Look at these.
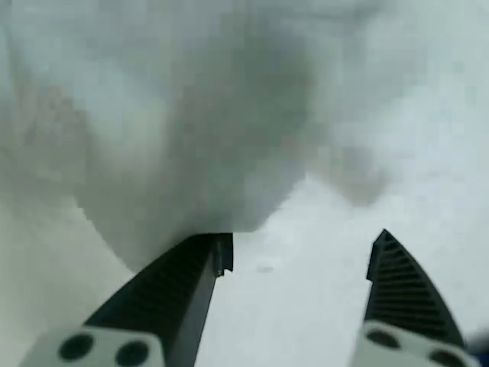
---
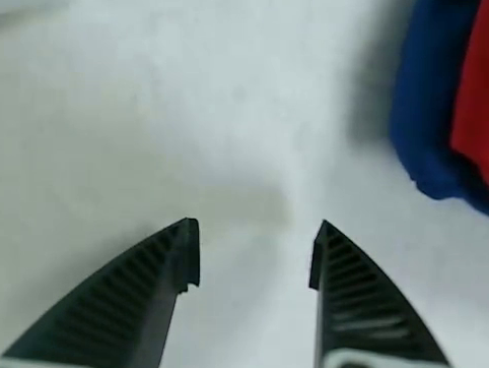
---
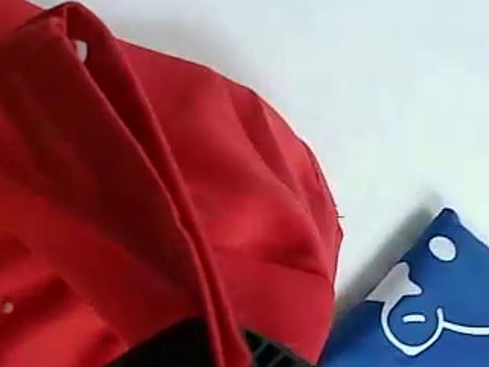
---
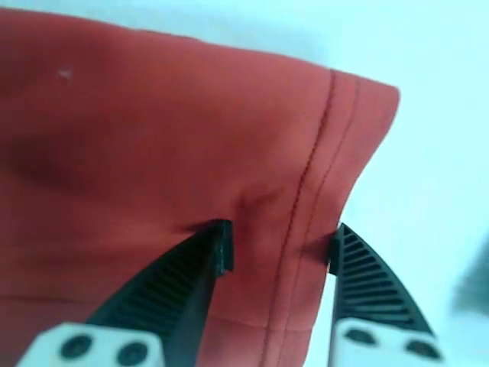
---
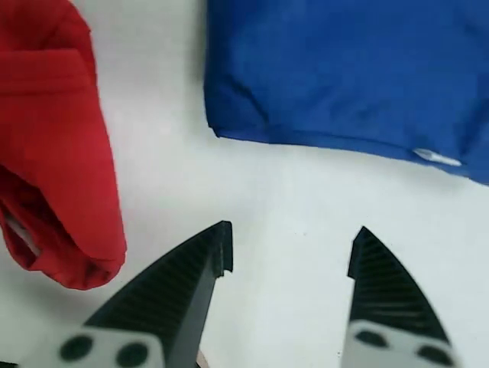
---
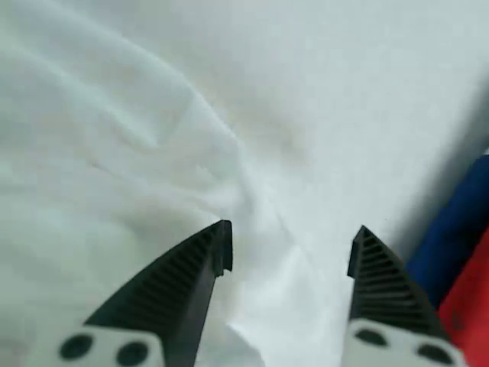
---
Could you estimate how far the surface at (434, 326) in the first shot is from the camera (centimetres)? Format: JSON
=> {"estimate_cm": 8.2}
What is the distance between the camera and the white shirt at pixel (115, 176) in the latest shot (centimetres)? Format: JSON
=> {"estimate_cm": 15.4}
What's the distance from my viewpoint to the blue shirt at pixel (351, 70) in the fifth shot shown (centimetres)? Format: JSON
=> {"estimate_cm": 14.4}
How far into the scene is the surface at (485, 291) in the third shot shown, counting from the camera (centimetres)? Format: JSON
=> {"estimate_cm": 28.2}
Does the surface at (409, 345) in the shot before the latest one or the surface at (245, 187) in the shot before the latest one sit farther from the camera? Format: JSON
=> {"estimate": "surface at (245, 187) in the shot before the latest one"}
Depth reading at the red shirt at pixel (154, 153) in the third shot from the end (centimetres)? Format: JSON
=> {"estimate_cm": 11.8}
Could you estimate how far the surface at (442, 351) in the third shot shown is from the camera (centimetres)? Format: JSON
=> {"estimate_cm": 27.9}
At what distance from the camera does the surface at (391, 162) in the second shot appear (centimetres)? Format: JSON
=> {"estimate_cm": 14.3}
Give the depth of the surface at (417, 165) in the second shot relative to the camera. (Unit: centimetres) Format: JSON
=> {"estimate_cm": 12.1}
